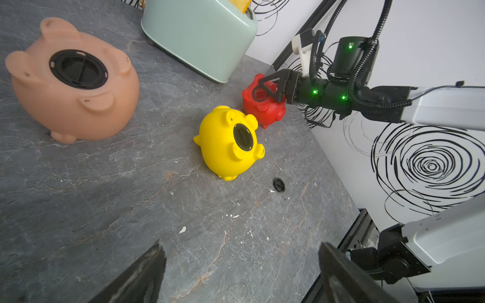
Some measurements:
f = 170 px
Is the separation between the red piggy bank and the tool tip below 0.9 m? Yes or no?
yes

Please say whether the mint-green toaster lies to the right of the robot's hand. Yes or no?
no

In the direction the gripper is pointing, how far off is the mint-green toaster? (Unit: metres) Round it.
Along the tool axis, the mint-green toaster sits beyond the tool tip by 0.37 m.

The mint-green toaster - up or down from the gripper axis in the wrist image?
Per the wrist feed, pointing the jaws at the mint-green toaster needs a move up.

